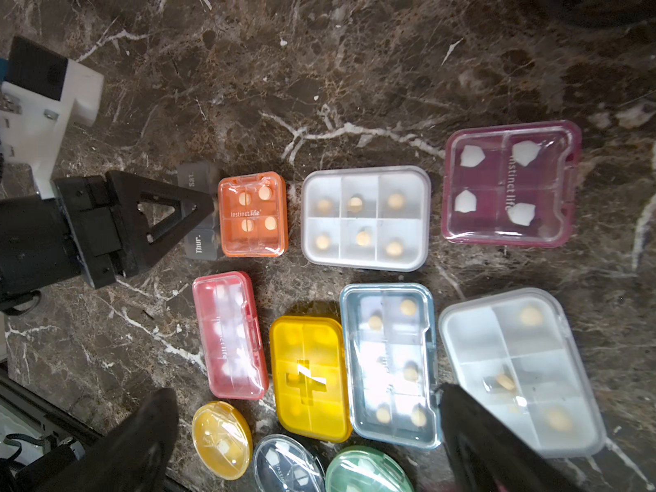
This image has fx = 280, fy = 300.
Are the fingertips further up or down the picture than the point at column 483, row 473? In the picture, the fingertips appear further up.
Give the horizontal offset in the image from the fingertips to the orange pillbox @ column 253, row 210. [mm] Roughly 52 mm left for the orange pillbox @ column 253, row 210.
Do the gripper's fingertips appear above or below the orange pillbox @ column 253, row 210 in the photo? In the photo, the gripper's fingertips are below the orange pillbox @ column 253, row 210.
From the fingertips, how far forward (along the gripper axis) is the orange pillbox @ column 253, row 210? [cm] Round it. About 17 cm, forward only.
